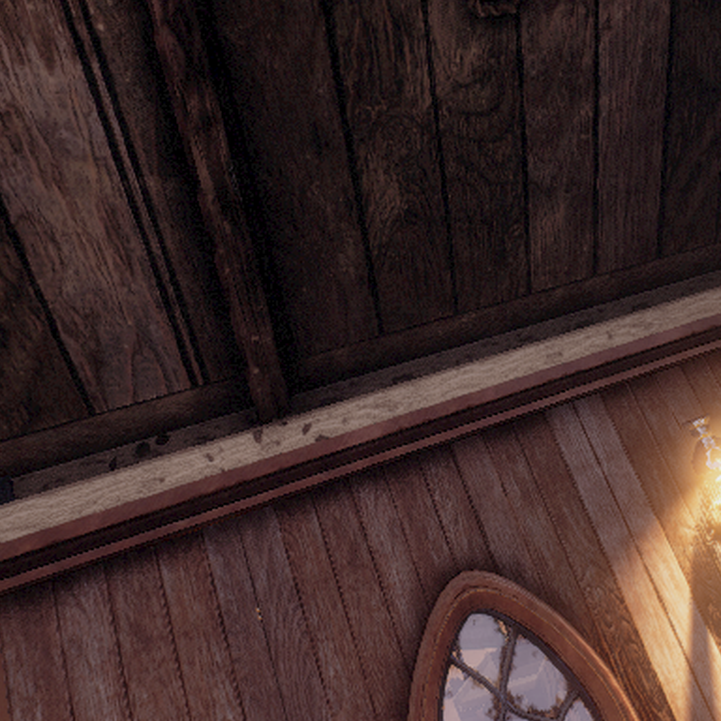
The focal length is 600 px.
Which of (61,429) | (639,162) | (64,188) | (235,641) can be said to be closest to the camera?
(64,188)

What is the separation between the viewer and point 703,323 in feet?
12.0

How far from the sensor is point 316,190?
9.99 feet

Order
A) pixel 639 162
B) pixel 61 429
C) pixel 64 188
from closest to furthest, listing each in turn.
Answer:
pixel 64 188
pixel 61 429
pixel 639 162

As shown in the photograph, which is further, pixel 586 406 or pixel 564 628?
pixel 586 406

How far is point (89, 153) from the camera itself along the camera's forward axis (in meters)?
2.73

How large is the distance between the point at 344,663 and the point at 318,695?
175 millimetres

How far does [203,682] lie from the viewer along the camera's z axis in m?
2.95

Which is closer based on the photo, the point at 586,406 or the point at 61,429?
the point at 61,429

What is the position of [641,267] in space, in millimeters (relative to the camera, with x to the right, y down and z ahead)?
(1881, -624, 3793)

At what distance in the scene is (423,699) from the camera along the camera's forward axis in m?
2.89

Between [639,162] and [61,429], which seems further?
[639,162]

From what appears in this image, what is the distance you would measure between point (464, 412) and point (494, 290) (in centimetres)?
78

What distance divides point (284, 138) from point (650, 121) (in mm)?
2172

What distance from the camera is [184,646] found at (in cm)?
300

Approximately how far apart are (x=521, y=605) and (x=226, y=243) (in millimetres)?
2300

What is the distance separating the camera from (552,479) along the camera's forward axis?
3351 millimetres

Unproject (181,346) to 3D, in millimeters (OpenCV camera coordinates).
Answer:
(-899, -82, 3215)

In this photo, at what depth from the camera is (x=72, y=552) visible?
120 inches

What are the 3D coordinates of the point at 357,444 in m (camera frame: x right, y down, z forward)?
(0.00, 0.44, 3.26)

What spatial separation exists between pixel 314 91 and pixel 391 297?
115cm

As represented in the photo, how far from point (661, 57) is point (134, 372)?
338 centimetres

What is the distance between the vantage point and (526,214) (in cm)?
341
